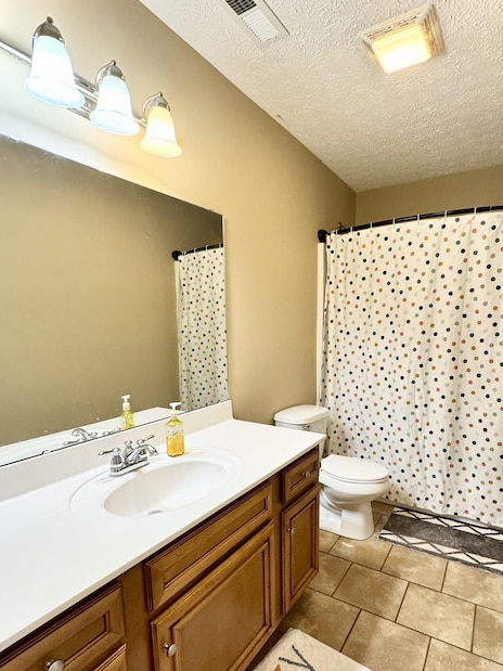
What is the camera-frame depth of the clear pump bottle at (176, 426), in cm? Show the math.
Edges: (173, 402), (176, 457)
Real size parallel to the image plane ≈ 21.3 cm
Size in the image = √((176 − 173)² + (457 − 402)²) = 55 px
Focal length ≈ 360 px
Distance = focal length × real size / size in the image = 360 × 21.3 / 55 = 139.4 cm
